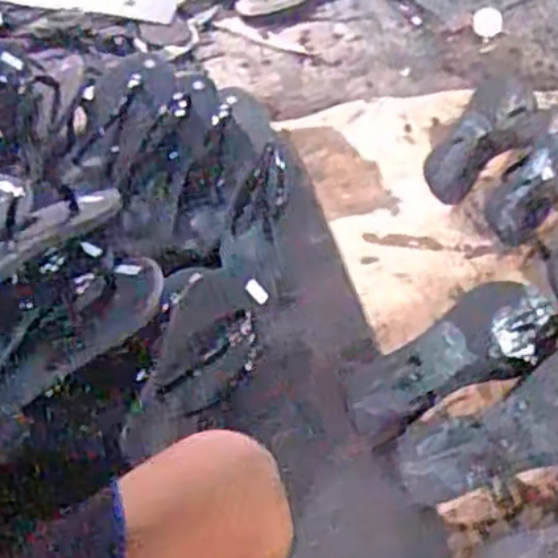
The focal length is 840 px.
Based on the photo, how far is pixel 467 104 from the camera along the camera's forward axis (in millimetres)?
1079

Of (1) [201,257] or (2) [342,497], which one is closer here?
(2) [342,497]

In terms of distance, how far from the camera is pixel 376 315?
0.88 metres

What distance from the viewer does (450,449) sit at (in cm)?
70.7

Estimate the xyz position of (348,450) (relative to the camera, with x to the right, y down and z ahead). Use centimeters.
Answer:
(6.1, 14.9, 72.5)

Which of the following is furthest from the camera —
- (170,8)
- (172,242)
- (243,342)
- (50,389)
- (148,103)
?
(170,8)

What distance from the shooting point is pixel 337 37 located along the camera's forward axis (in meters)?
1.28

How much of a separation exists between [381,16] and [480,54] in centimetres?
17.4

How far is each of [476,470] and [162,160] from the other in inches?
18.63

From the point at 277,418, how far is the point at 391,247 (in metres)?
0.30

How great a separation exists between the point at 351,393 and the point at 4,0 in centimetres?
88.7

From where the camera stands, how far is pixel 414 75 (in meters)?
1.21

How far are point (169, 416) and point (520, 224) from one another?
0.46 metres

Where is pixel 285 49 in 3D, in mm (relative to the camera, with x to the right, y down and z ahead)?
(10, -347, 1274)

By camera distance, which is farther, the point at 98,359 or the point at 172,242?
the point at 172,242

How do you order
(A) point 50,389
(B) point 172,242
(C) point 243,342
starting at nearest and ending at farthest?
1. (A) point 50,389
2. (C) point 243,342
3. (B) point 172,242

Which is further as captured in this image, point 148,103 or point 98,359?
point 148,103

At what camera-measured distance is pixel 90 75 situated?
951 mm

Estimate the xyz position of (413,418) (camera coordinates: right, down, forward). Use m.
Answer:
(0.120, 0.124, 0.739)

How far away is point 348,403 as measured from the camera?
747 mm

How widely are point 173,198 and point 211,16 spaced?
53.3 centimetres

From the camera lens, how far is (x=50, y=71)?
38.04 inches

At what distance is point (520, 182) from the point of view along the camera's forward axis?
955mm
